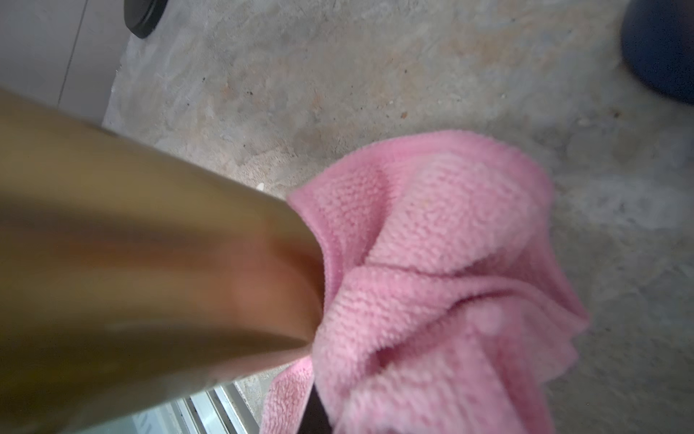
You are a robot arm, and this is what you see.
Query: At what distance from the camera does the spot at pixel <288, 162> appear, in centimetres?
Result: 18.6 centimetres
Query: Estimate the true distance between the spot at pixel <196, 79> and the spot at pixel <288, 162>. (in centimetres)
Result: 18.8 centimetres
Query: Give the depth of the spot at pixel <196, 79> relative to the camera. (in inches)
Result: 10.9 inches
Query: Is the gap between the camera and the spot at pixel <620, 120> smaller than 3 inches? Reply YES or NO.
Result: NO
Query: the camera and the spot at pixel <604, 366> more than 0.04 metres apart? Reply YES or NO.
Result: YES
